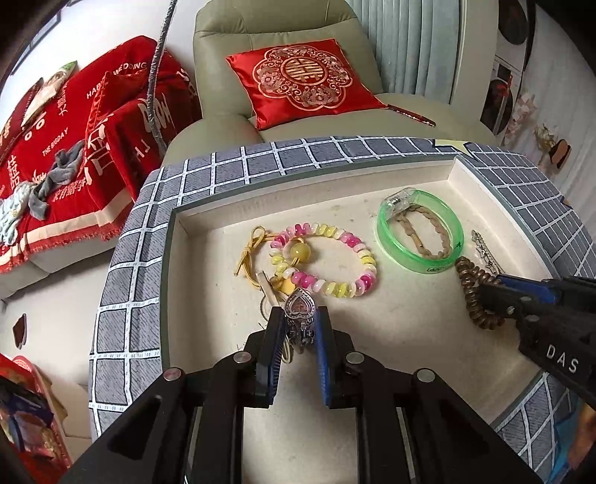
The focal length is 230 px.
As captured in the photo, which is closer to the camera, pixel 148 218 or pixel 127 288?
pixel 127 288

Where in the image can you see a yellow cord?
(249,250)

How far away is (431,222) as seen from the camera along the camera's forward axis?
177 millimetres

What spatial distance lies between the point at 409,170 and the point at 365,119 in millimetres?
446

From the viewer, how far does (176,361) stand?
0.335 feet

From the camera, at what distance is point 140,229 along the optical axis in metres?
0.195

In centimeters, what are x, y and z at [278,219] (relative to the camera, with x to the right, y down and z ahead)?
(-1.9, -2.9, 18.8)

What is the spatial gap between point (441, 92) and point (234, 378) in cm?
109.5

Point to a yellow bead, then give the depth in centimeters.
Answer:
(300, 251), 15.3 centimeters

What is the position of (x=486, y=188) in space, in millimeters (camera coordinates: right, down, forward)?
(189, -68, 170)

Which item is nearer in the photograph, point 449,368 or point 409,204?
point 449,368

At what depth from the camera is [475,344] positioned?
0.377ft

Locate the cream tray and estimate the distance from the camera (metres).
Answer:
[209,283], 0.155 metres

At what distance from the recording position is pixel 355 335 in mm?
129

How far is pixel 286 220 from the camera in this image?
0.613 feet

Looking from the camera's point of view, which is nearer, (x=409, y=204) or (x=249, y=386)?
(x=249, y=386)

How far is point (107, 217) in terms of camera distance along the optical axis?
0.519 metres

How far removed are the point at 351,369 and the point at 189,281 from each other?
0.423 ft

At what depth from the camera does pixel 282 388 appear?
4.43 inches

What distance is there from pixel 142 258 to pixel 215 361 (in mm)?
127
